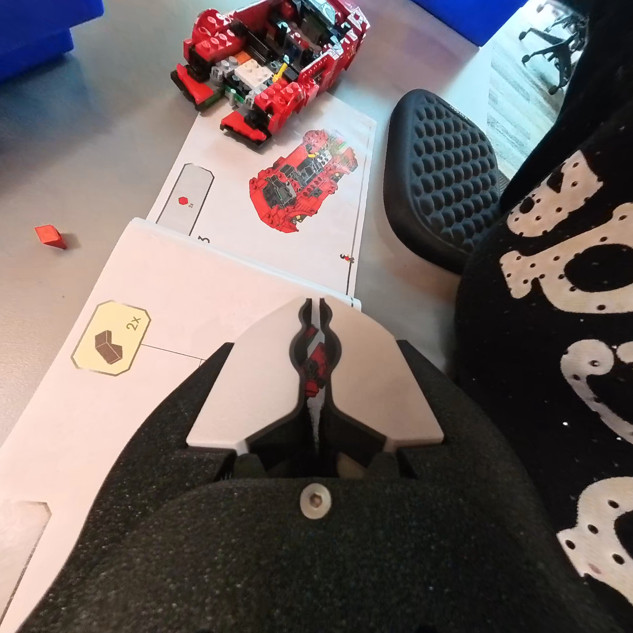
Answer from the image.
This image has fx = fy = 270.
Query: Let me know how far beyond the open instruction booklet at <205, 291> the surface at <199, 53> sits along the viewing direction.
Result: About 2.3 cm
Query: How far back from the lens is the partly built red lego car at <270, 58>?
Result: About 18.0 cm
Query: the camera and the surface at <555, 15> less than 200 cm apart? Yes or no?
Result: No
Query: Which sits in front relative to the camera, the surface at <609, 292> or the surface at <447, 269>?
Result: The surface at <609, 292>
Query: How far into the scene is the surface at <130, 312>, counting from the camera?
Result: About 11.8 cm
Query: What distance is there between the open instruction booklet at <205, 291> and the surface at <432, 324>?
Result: About 16.4 cm
